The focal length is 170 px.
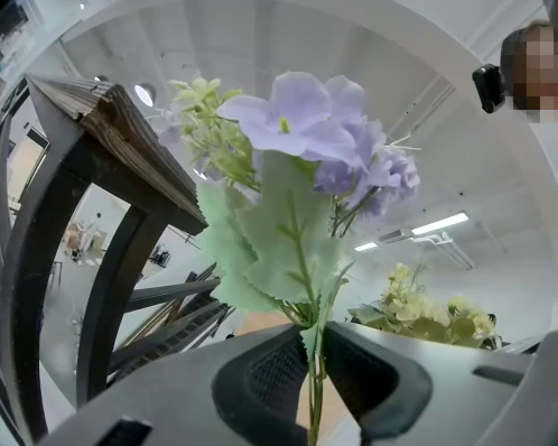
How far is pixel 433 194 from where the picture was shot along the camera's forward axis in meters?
2.48

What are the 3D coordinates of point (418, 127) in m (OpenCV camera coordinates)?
(1.951, -1.494, 1.817)

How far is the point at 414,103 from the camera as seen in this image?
157.6 cm

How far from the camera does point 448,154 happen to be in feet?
5.76

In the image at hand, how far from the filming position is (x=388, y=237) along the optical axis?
362.7 cm

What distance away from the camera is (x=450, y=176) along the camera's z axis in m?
1.95

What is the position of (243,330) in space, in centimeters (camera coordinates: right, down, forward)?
(-14.2, 38.6, 55.2)

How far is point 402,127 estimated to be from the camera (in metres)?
1.96

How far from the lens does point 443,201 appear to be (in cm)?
238.2

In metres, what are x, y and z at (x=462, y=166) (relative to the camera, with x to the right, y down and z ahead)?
(2.797, -1.015, 1.684)

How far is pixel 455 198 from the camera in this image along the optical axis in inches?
83.45

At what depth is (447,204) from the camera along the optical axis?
2.34 metres
